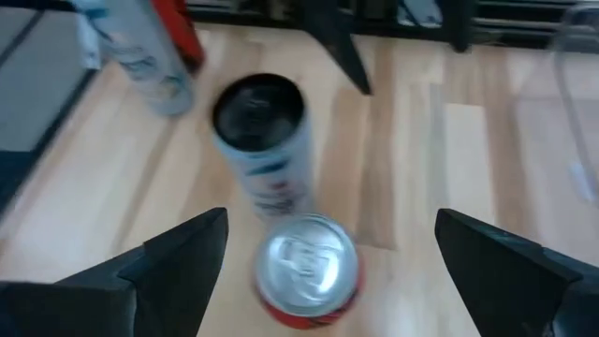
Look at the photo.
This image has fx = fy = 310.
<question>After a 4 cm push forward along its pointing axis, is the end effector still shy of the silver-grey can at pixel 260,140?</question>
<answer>Yes</answer>
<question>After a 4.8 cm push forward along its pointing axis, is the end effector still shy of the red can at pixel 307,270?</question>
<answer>No</answer>
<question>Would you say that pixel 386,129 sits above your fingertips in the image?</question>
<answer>Yes</answer>
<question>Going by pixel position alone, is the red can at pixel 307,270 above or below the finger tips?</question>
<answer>Below</answer>
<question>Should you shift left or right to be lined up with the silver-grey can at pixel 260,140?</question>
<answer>Left</answer>
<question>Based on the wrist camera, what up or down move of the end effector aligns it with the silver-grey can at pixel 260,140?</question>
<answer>1.2 cm up</answer>
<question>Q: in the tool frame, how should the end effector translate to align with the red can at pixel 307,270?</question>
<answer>1.0 cm to the left, then 5.1 cm down</answer>
